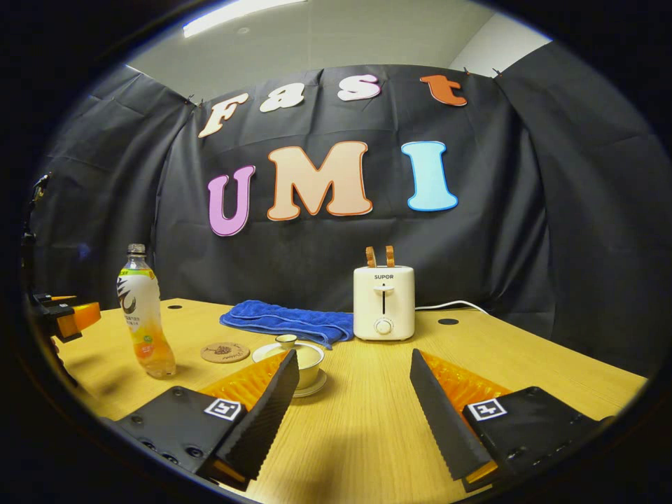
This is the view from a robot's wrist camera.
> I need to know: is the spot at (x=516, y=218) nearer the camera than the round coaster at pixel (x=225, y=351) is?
no
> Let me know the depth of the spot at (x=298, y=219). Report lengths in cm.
85.9 cm
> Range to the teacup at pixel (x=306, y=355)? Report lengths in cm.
25.2 cm
